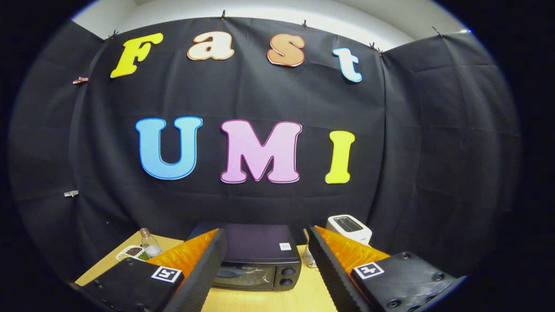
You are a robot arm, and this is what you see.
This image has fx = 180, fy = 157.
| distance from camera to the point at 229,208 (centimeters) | 78.6 |
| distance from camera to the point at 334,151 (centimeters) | 90.5 |
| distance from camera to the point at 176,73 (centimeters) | 69.4 |
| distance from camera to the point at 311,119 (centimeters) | 87.3 |
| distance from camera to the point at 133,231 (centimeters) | 66.2 |
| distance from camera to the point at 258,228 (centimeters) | 55.2 |
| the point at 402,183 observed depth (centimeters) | 92.3 |
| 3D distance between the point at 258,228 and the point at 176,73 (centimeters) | 88.7 |
